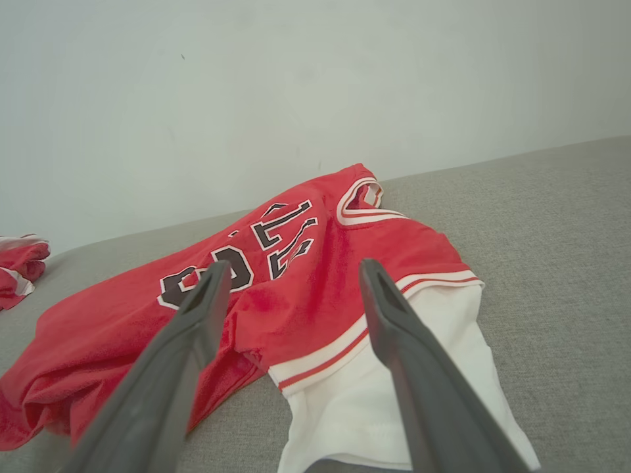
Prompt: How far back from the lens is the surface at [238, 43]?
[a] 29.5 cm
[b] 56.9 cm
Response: b

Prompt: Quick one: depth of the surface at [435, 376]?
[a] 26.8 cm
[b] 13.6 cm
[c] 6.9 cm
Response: c

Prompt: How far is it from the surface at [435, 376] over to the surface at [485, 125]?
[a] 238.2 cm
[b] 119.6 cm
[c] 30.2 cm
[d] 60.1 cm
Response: d

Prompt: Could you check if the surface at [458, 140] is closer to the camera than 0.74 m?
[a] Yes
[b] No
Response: a

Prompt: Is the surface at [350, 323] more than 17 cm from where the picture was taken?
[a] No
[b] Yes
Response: b

